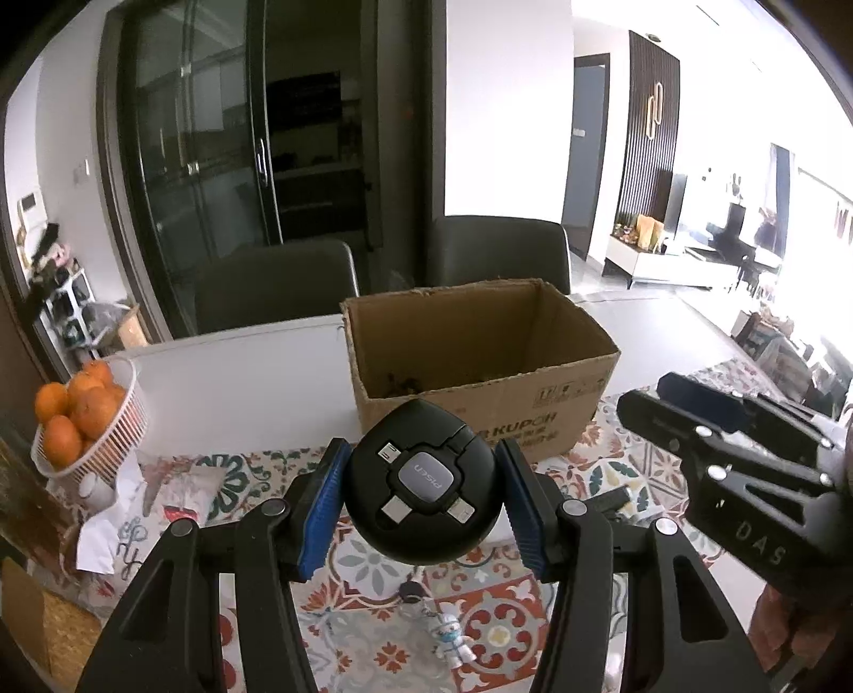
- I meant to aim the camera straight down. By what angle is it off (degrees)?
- approx. 53°
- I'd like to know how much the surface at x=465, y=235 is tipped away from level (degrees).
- approx. 66°
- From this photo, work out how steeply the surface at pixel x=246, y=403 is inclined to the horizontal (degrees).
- approx. 0°
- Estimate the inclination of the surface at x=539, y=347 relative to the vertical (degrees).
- approx. 0°
